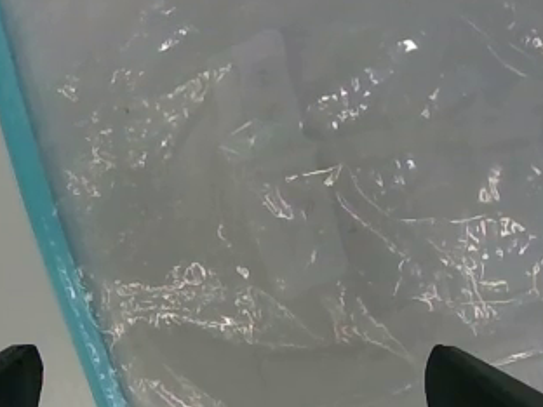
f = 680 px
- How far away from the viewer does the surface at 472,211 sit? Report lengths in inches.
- That's 12.9 inches.
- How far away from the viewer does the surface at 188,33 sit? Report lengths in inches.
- That's 13.3 inches.
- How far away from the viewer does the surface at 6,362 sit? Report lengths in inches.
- That's 5.1 inches.
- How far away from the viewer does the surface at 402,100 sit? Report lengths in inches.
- That's 13.0 inches.
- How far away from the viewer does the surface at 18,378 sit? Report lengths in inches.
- That's 5.1 inches.
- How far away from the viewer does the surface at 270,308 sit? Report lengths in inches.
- That's 12.9 inches.
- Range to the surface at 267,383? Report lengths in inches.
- I'd estimate 12.8 inches.
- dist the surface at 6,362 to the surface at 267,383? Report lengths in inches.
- Looks like 8.3 inches.
